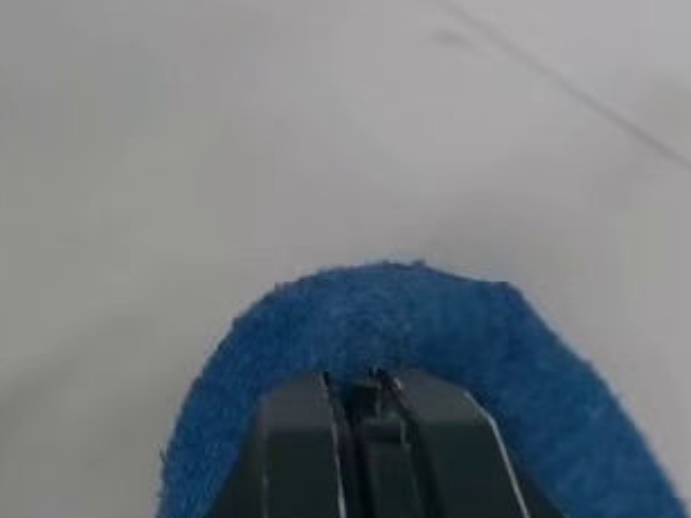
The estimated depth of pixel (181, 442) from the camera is 106 mm.
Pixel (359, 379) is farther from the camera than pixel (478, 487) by 28 mm.
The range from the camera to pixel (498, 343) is 112 mm.
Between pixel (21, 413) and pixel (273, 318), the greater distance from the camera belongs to pixel (21, 413).
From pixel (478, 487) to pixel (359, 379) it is 30 mm.
